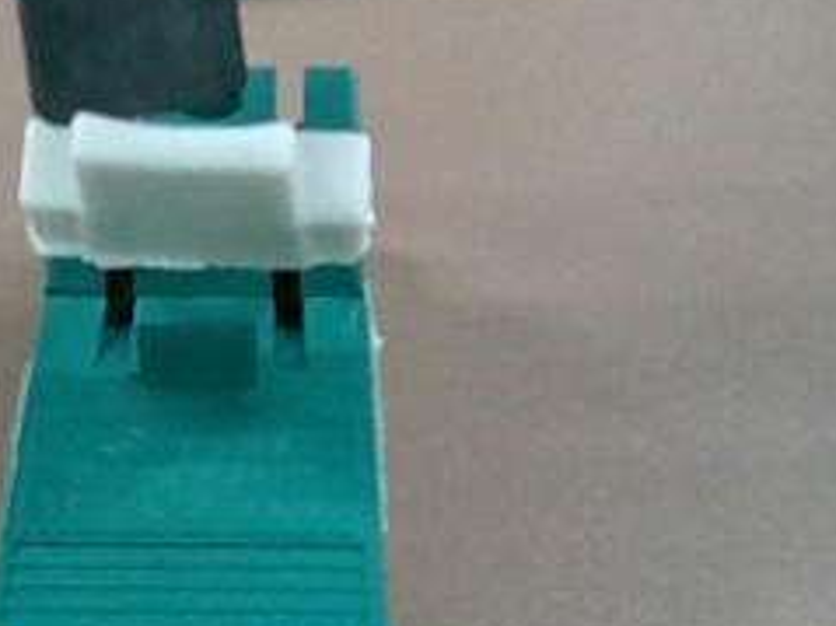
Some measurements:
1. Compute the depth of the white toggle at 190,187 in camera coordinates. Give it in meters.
0.162 meters
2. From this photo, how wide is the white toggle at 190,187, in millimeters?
18 millimeters
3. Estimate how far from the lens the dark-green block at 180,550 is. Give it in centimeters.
15.0 centimeters
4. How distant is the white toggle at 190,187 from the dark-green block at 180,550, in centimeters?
4.3 centimeters
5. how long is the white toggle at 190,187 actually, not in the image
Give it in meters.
0.044 meters
